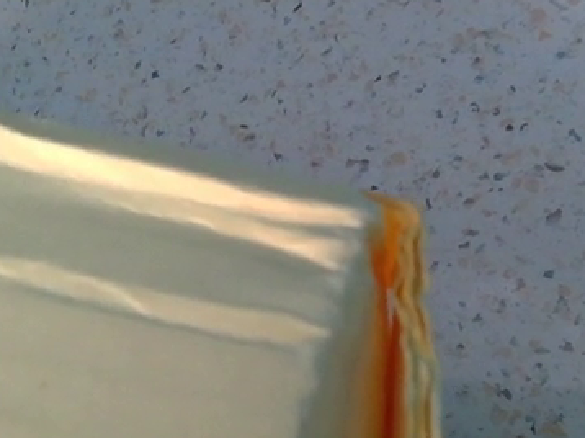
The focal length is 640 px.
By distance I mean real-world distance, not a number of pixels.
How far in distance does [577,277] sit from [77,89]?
15.1 centimetres

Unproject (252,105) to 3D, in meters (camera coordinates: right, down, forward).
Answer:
(-0.010, -0.030, 0.174)

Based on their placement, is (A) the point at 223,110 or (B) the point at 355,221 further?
(A) the point at 223,110

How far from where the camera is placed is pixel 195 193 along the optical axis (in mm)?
174

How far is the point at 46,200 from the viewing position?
19.1 cm

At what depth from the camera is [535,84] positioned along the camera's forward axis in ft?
0.484

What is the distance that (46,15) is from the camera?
0.704 feet

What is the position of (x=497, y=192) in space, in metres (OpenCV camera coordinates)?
(0.047, -0.006, 0.142)

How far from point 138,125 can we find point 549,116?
0.111 m

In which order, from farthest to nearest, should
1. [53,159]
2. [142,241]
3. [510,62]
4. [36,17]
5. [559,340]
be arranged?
[36,17] > [53,159] > [142,241] > [510,62] > [559,340]

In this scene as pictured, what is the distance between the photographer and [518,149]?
14.4 cm

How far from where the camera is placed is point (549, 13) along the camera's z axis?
0.152m

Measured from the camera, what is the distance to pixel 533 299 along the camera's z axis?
132 millimetres

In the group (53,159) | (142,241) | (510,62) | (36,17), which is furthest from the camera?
(36,17)

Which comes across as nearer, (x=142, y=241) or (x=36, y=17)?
(x=142, y=241)

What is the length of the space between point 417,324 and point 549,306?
28 millimetres

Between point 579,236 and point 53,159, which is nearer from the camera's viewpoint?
point 579,236

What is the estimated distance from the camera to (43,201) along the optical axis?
0.191m

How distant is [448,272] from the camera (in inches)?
5.54

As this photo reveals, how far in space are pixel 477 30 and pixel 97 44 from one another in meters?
0.115

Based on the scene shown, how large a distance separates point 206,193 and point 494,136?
0.247ft

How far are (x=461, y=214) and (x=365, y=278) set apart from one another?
0.027m

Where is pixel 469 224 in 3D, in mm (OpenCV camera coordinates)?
(40, 1, 142)
